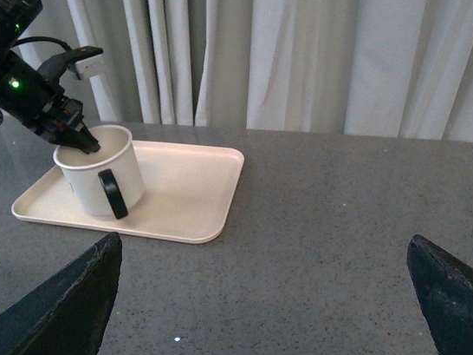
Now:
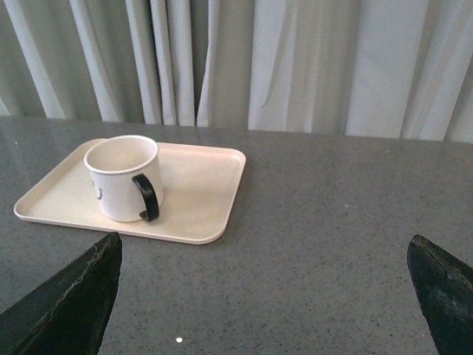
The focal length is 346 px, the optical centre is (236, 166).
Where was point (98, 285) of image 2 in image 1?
on the gripper
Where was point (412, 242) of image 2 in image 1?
on the gripper
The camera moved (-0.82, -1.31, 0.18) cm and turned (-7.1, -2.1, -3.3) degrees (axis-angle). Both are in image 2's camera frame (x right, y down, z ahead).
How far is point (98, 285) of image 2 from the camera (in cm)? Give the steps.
Match in image 1: it moves with the camera, so can't triangulate
Depth by eye ≈ 8.3 cm
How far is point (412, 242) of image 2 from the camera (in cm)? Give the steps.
Match in image 1: it moves with the camera, so can't triangulate
Depth by eye ≈ 9.8 cm
